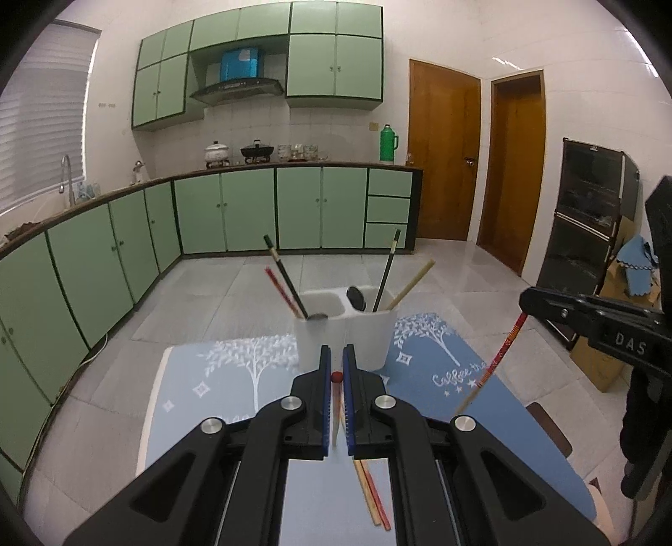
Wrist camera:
> If I'm looking through this camera, how far away is the white two-compartment holder @ (378, 340), in m? Round it. Answer in JSON.
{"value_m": 0.4}
> I need to know which is nearer the camera, the spot at (393, 276) or the two-tone blue mat @ (235, 378). Answer in JSON.
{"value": "two-tone blue mat @ (235, 378)"}
> Estimate how far from the lens the spot at (395, 310) is. In m, please. Round it. Answer in JSON.
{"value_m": 0.4}
> i need the depth for the spot at (244, 301)
In m, please. Round it. Answer in JSON.
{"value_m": 1.5}
> Work out how far the spot at (318, 261) is from the camera's viewpoint. In m, please. Round it. Answer in JSON.
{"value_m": 2.1}
